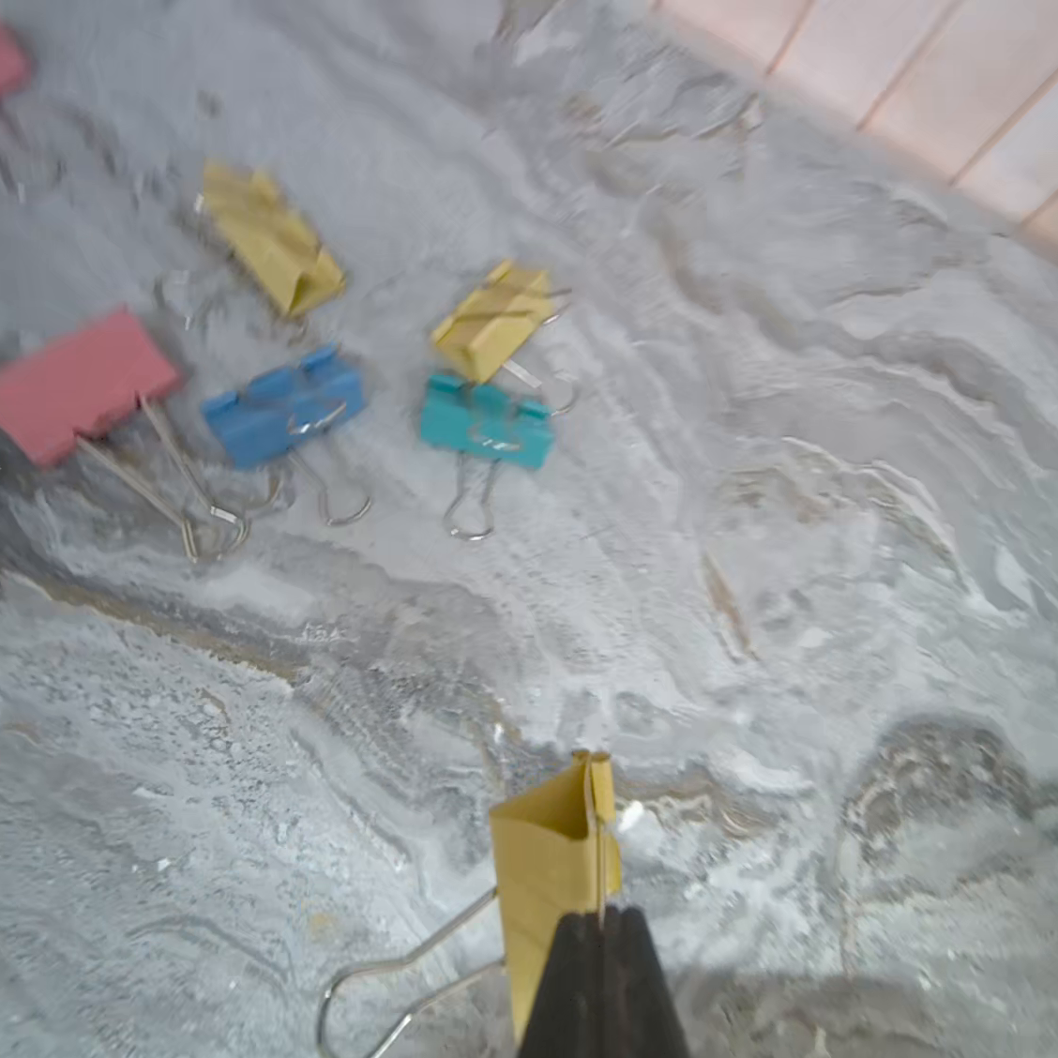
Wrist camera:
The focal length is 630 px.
To slide the yellow clip located at x=275, y=244 toward the centre of the photo, which side of it should I push, right or left?
left
If this photo were printed mirror-reversed across a two-page spread, which page would the yellow clip located at x=275, y=244 be on, right or left?
right
